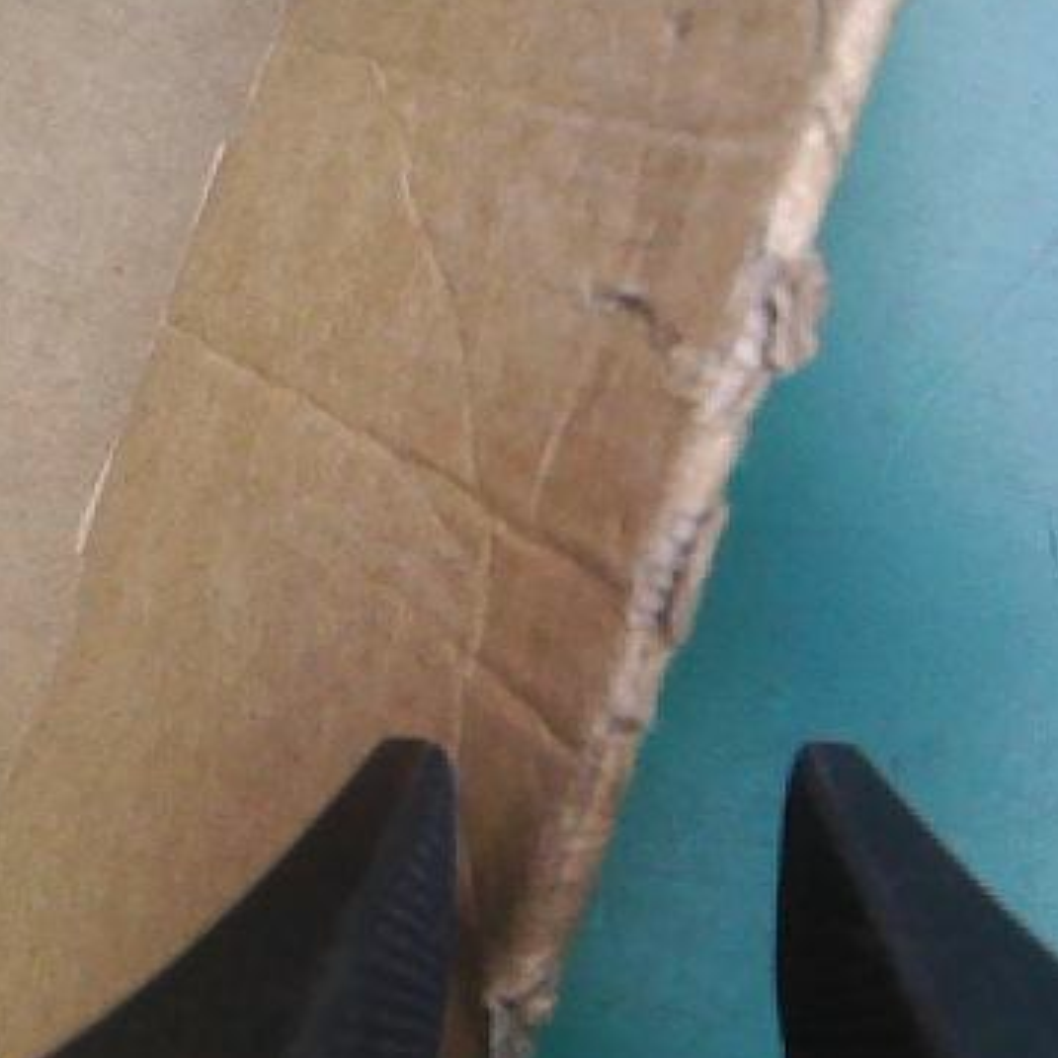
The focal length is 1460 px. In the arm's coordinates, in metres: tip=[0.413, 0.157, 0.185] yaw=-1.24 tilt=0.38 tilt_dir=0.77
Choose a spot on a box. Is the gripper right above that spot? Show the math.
Box: pixel (235, 265)
Going straight down, the gripper lands at: (614, 846)
Offset right in the picture ~ -0.065 m
Offset up in the picture ~ 0.057 m
Picture right, in the arm's axes = (cos(yaw), sin(yaw)) = (cos(-1.24), sin(-1.24)) = (0.325, -0.946)
Picture up, in the arm's axes = (-sin(yaw), cos(yaw)) = (0.946, 0.325)
Move = offset right * picture right + offset up * picture up = -0.065 * (0.325, -0.946) + 0.057 * (0.946, 0.325) = (0.033, 0.080) m
Goal = tip + move = (0.413, 0.157) + (0.033, 0.080) = (0.446, 0.237) m
Distance to move = sqrt(0.033**2 + 0.080**2) = 0.087 m
Lined up (within 0.02 m)? 0.087 >= 0.02, so no
